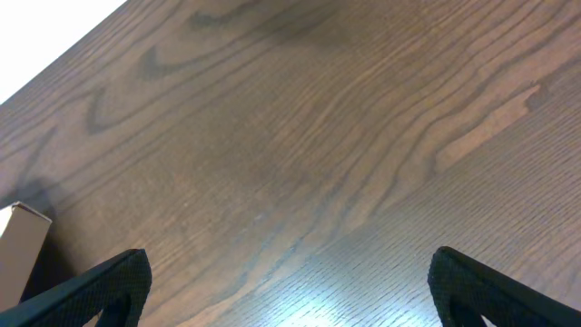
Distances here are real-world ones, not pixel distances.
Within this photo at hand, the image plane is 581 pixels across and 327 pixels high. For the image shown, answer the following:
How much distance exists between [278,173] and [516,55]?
25.7 centimetres

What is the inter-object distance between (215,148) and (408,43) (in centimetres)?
22.4

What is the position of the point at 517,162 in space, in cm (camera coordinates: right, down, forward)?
(21.9, 0.0, 27.7)

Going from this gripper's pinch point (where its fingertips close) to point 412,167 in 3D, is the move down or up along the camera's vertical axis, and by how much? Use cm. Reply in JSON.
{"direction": "up", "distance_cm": 3.0}

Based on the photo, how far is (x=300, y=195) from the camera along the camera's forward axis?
30.3 cm

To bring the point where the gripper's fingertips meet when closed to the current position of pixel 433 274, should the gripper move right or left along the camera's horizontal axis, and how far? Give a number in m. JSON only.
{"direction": "right", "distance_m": 0.047}

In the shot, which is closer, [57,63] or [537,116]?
[537,116]

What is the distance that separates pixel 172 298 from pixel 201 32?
0.292 metres

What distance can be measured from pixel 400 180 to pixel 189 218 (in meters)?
0.224

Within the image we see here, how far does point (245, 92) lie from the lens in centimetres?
31.3

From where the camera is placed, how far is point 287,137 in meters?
0.306

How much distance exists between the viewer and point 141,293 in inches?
3.59

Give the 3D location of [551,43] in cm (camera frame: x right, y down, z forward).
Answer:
(24.8, -11.2, 27.5)

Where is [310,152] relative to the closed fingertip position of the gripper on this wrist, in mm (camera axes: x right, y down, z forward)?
(24, -45, 208)

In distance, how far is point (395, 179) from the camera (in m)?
0.291

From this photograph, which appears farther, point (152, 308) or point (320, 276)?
point (152, 308)

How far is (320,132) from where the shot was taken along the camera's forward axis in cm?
30.2

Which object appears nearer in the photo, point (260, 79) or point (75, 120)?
point (260, 79)

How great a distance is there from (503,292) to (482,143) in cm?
26.3

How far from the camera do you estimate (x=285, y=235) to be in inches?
12.00

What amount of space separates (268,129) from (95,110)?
203 millimetres

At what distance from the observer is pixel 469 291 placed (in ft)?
0.245

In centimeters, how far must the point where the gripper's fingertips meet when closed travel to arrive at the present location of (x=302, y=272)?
22.2

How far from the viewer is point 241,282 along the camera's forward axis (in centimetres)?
31.0

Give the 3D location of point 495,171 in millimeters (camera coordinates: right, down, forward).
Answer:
(199, 9, 280)
